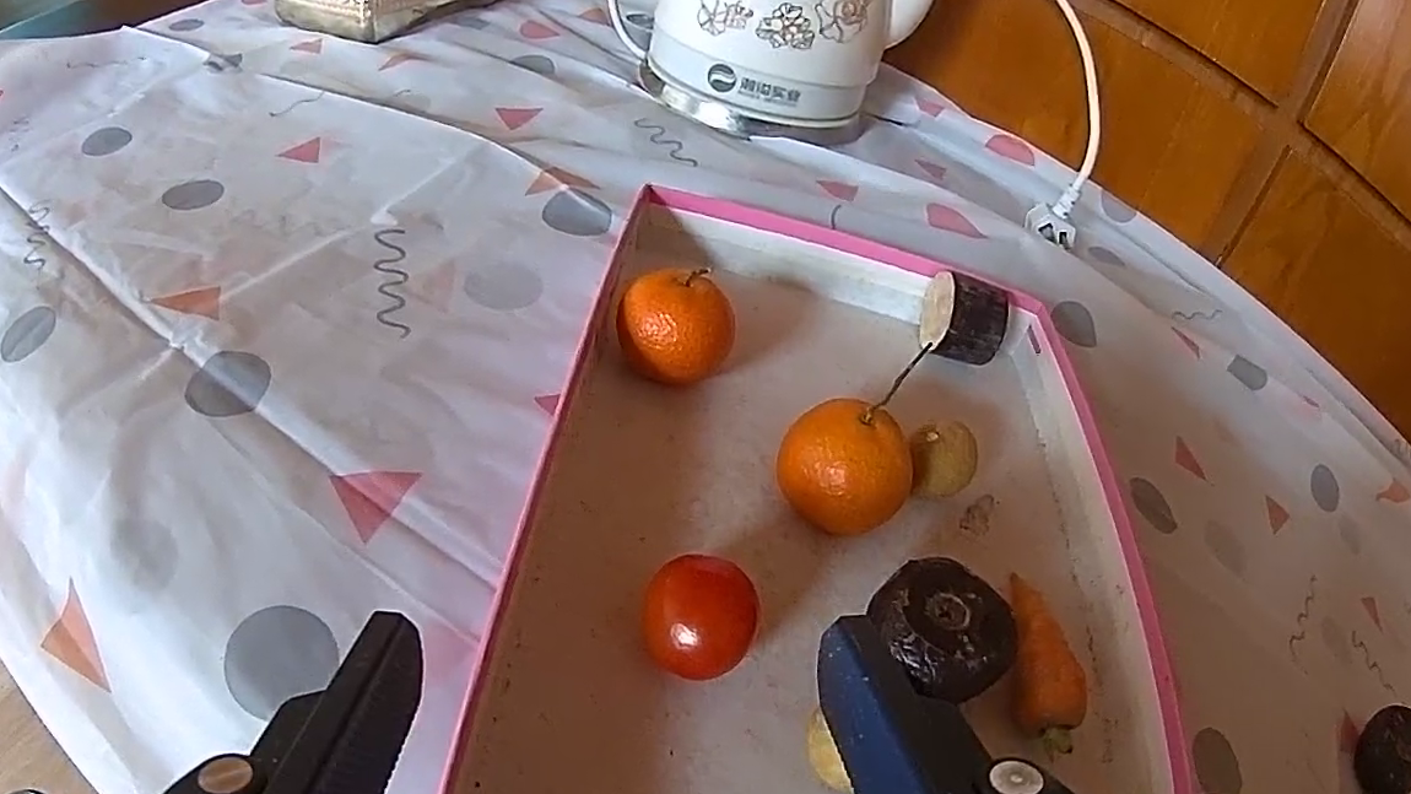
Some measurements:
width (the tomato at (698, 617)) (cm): 2.8
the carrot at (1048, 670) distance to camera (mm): 178
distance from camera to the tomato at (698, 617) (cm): 16.9
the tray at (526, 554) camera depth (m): 0.178
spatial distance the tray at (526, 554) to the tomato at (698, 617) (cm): 4.3
